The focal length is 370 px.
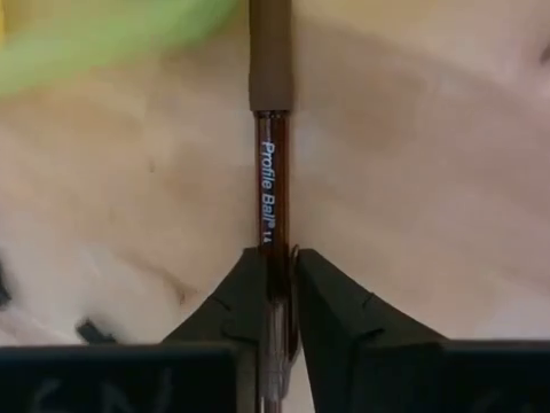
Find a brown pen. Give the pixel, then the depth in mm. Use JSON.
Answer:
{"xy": [270, 171], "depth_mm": 92}

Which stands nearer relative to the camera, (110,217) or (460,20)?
(460,20)

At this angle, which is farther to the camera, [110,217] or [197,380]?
[110,217]

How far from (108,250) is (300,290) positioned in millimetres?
60

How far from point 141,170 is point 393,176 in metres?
0.069

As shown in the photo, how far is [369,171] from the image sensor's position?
96 millimetres

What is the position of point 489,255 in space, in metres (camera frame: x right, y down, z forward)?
(0.053, 0.012, 0.096)

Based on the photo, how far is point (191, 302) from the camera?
11.0 cm

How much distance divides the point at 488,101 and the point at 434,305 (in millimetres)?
52

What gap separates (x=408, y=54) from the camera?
9.0 cm

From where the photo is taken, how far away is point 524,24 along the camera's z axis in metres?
0.085

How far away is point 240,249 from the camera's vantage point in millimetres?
101

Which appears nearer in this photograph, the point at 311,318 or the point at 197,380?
the point at 197,380

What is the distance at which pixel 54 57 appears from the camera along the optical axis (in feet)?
0.332

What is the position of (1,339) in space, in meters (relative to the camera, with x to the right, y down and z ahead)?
(-0.096, 0.047, 0.125)

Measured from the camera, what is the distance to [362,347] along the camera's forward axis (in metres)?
0.062

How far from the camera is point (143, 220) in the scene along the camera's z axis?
0.354 feet
